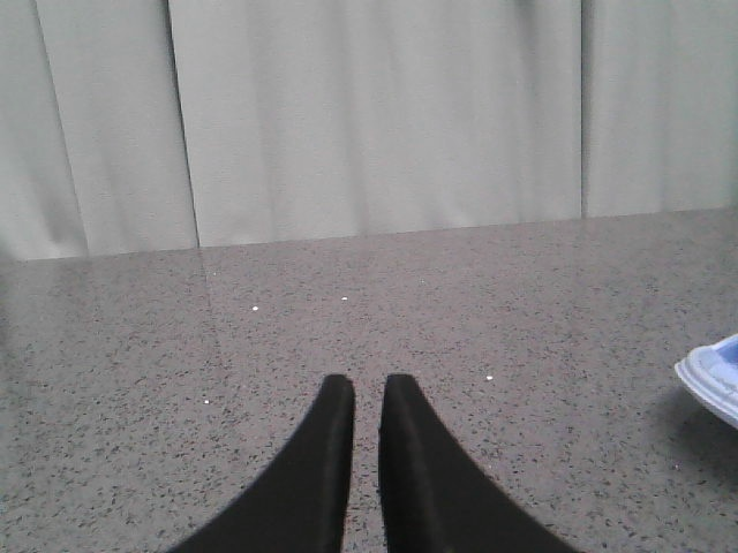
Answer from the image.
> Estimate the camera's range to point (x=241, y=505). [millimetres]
Its depth is about 69 millimetres.
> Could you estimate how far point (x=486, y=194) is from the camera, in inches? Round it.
Approximately 25 inches.
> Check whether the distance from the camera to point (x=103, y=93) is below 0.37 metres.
No.
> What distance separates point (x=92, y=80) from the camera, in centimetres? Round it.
56 centimetres or so.
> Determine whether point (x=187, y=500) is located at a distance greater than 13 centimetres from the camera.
Yes.
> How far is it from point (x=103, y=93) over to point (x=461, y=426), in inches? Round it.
I'd say 19 inches.
